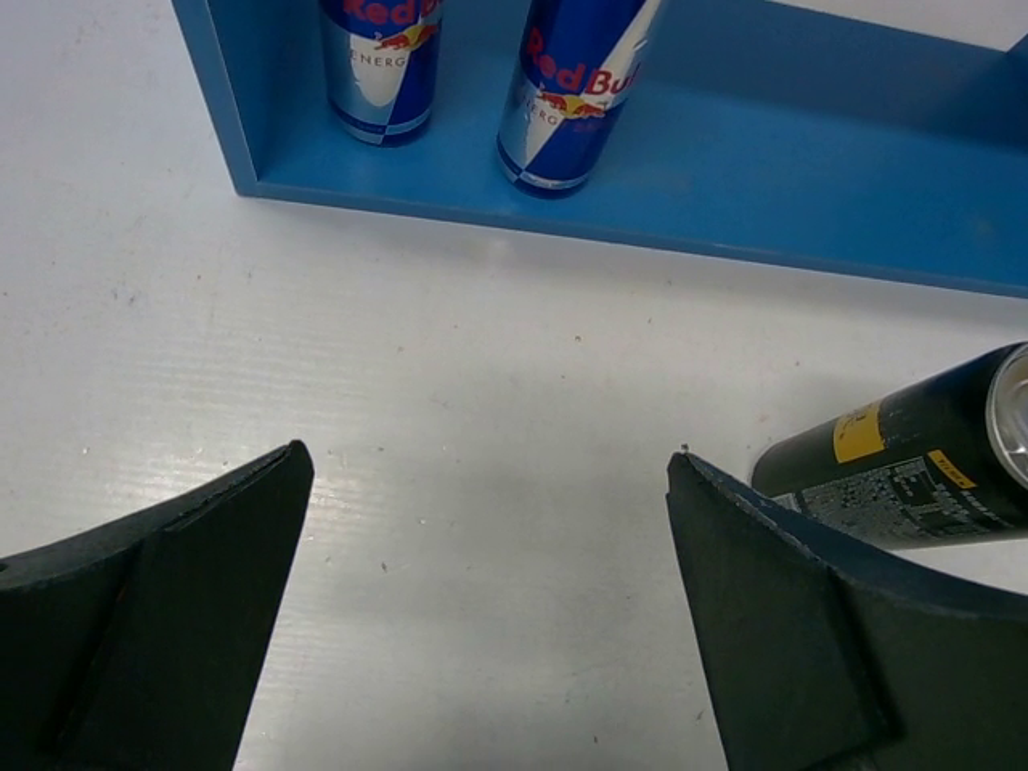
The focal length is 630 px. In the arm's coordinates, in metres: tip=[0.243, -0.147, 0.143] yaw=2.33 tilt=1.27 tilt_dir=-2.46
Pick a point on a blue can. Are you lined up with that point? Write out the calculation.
Blue can: at (583, 47)
Where the gripper would land if lowered vertically: (425, 541)
Gap right in the picture ≈ 0.036 m
Gap up in the picture ≈ 0.169 m
Picture right, in the arm's axes = (cos(yaw), sin(yaw)) = (cos(2.33), sin(2.33)) = (-0.688, 0.725)
Picture up, in the arm's axes = (-sin(yaw), cos(yaw)) = (-0.725, -0.688)
Move = gap right × picture right + gap up × picture up = 0.036 × (-0.688, 0.725) + 0.169 × (-0.725, -0.688) = (-0.147, -0.090) m
Goal = tip + move = (0.243, -0.147) + (-0.147, -0.090) = (0.096, -0.237) m
Distance to move = √((-0.147)² + (-0.090)²) = 0.172 m
Lined up (within 0.02 m)? 0.172 ≥ 0.02, so no
